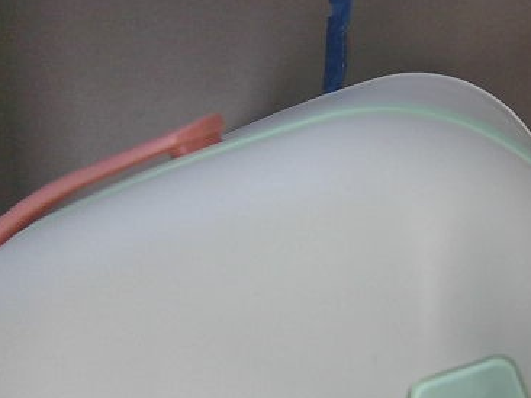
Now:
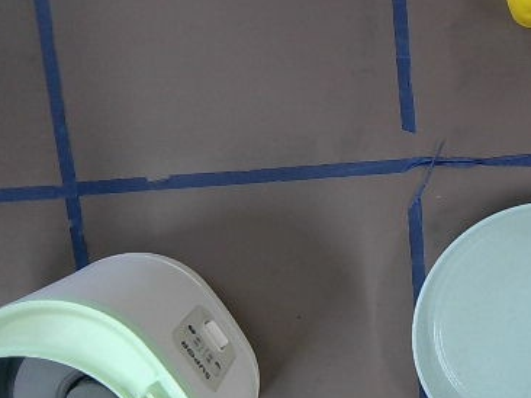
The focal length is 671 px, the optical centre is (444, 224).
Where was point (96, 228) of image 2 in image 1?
[369, 26]
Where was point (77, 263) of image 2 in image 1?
[328, 79]
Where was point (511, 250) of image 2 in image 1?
out of view
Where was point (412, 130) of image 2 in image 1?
out of view
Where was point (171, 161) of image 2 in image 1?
out of view
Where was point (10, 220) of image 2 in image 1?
out of view
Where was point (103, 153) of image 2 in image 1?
out of view
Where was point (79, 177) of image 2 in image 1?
out of view
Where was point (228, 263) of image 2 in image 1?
out of view
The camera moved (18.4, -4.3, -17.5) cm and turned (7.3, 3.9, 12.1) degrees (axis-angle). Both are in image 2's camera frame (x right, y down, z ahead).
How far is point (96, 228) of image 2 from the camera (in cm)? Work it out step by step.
In image 1: (369, 26)
Lens distortion: small
With the camera's turn undone = (369, 26) rotated by (-7.3, -3.9, -12.1) degrees = (295, 138)
Shift in x = 295 - 96 = 199 px
Pixels from centre = 295 - 444 = -149 px
Depth = (focal length * move right - pixels from centre * move ahead) / shift = (671 * 18.4 - (-149) * (-17.5)) / 199 = (12346.4 - 2607.5) / 199 = 9738.9 / 199 = 48.9 cm
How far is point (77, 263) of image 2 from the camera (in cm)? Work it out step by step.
In image 1: (328, 79)
Lens distortion: small
With the camera's turn undone = (328, 79) rotated by (-7.3, -3.9, -12.1) degrees = (264, 197)
Shift in x = 264 - 77 = 187 px
Pixels from centre = 264 - 444 = -180 px
Depth = (focal length * move right - pixels from centre * move ahead) / shift = (671 * 18.4 - (-180) * (-17.5)) / 187 = (12346.4 - 3150) / 187 = 9196.4 / 187 = 49.2 cm
